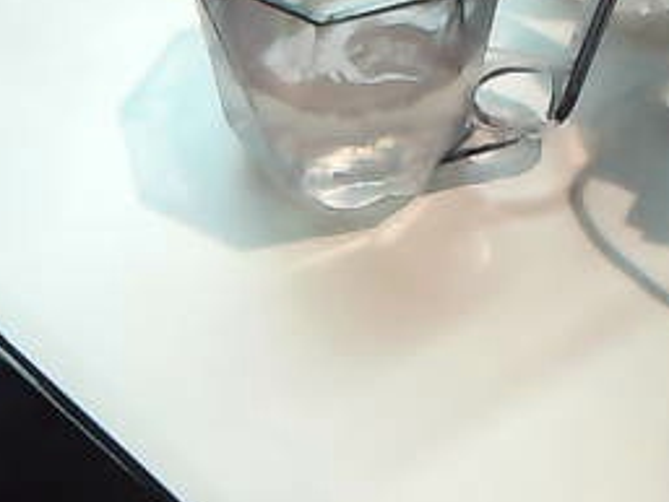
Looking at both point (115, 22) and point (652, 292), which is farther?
point (115, 22)

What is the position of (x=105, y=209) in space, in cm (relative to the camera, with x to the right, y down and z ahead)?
(-6.5, -1.2, 34.2)

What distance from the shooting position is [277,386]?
12.48 inches

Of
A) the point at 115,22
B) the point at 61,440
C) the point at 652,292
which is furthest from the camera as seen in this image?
the point at 115,22

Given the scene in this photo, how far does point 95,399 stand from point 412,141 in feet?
0.349

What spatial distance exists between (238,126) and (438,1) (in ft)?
0.294

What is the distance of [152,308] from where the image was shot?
32.8 centimetres

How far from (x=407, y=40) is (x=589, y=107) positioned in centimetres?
11.2

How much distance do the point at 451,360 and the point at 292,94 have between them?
0.088 m

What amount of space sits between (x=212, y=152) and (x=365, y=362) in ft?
0.262

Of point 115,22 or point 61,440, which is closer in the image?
point 61,440

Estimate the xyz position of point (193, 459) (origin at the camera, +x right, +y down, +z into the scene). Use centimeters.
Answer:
(-3.5, 5.3, 30.9)

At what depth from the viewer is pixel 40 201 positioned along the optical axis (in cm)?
34.4

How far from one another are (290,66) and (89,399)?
0.359 feet

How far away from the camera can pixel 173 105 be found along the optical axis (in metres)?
0.358

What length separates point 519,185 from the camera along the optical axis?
341 millimetres

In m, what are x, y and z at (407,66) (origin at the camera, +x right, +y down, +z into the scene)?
(0.017, -0.042, 0.267)

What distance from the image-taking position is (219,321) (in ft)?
1.068

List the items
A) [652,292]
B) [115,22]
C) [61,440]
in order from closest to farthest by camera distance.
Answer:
[61,440]
[652,292]
[115,22]

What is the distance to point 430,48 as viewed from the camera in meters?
0.264

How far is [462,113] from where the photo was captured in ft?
1.015

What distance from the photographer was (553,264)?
0.329 m
